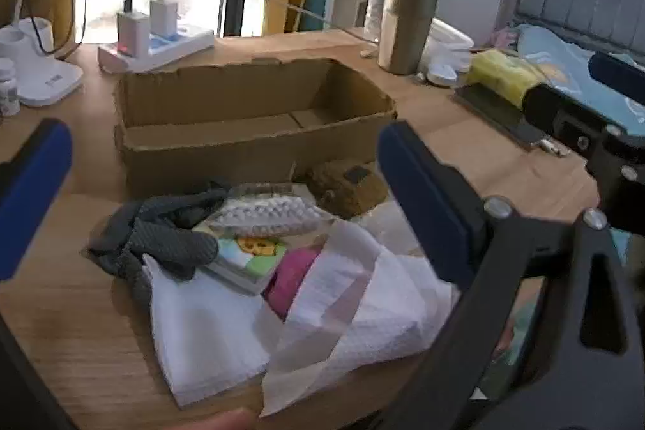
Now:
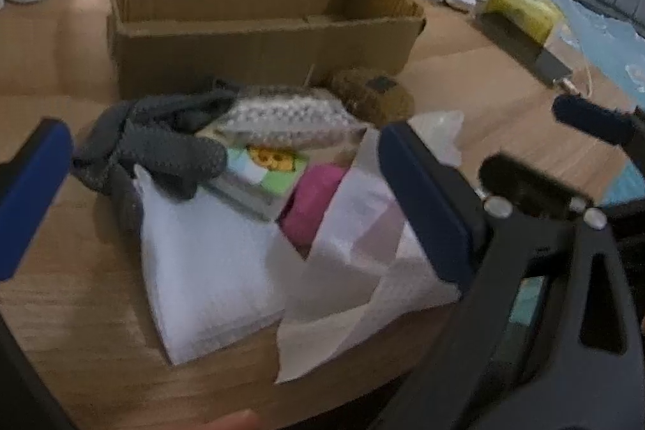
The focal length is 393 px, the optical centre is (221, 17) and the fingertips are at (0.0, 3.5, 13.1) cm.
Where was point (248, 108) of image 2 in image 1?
[235, 207]
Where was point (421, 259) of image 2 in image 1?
[373, 322]
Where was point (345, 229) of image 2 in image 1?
[317, 299]
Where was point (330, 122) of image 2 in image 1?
[303, 216]
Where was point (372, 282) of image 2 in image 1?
[336, 340]
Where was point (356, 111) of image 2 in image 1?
[333, 201]
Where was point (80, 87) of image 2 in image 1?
[94, 186]
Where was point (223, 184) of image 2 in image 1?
[216, 267]
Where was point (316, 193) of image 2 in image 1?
[293, 272]
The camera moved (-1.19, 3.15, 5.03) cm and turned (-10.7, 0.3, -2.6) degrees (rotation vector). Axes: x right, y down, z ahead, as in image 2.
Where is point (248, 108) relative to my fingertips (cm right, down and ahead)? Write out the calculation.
Same point in image 1: (235, 207)
Lens distortion: large, but it mostly cancels out here
With the camera's turn undone = (235, 207) rotated by (10.7, -0.3, 2.6) degrees = (226, 123)
Shift in x = 226 − 248 = -22 px
Pixels from centre = 226 − 221 = 5 px
Depth = (focal length × move right − pixels from centre × move ahead) ÷ shift = (393 × (-1.19) − 5 × 5.03) ÷ (-22) = (-467.67 − 25.15) ÷ (-22) = -492.82 ÷ (-22) = 22.4 cm
Right of the camera = (x − centre x) × depth ÷ focal length = (248 − 221) × 22.4 ÷ 393 = 1.5 cm
Down from the camera = (y − centre y) × depth ÷ focal length = (108 − 17) × 22.4 ÷ 393 = 5.2 cm
Offset = (right, down, depth) − fingertips = (1.5, 5.2, 22.4) − (0.0, 3.5, 13.1) = (1.5, 1.7, 9.3) cm
Would the fingertips close on that exact spot? no
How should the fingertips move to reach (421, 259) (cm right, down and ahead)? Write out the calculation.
Same point in image 1: (373, 322)
Lens distortion: large, but it mostly cancels out here
With the camera's turn undone = (373, 322) rotated by (10.7, -0.3, 2.6) degrees = (343, 223)
Shift in x = 343 − 421 = -78 px
Pixels from centre = 343 − 221 = 122 px
Depth = (focal length × move right − pixels from centre × move ahead) ÷ shift = (393 × (-1.19) − 122 × 5.03) ÷ (-78) = (-467.67 − 613.66) ÷ (-78) = -1081.33 ÷ (-78) = 13.9 cm
Right of the camera ≈ 9.3 cm
Down from the camera ≈ 11.3 cm
Offset = (right, down, depth) − fingertips = (9.3, 11.3, 13.9) − (0.0, 3.5, 13.1) = (9.3, 7.8, 0.8) cm
Would the fingertips close on that exact spot? no
